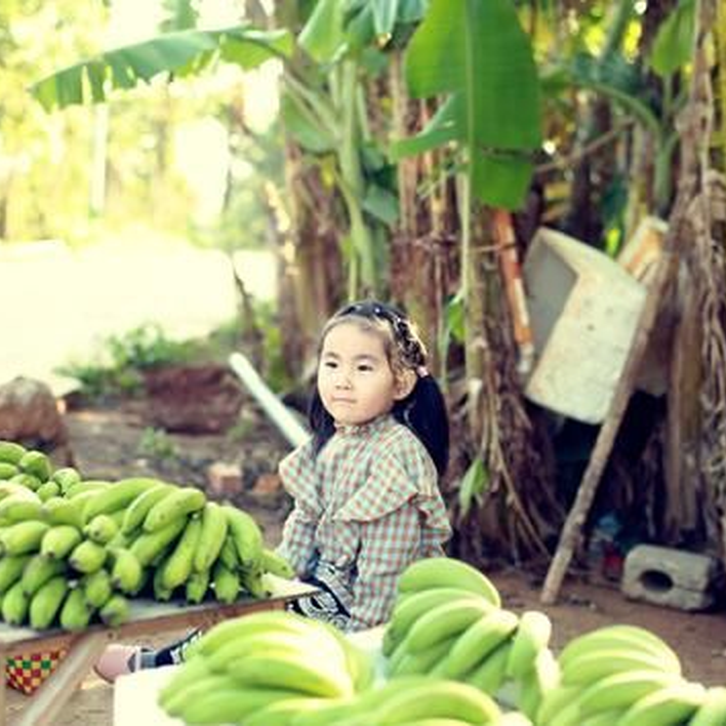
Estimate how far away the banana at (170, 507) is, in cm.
323.4
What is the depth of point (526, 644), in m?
2.705
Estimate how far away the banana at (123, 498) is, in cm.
333.8
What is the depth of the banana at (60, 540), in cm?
309.6
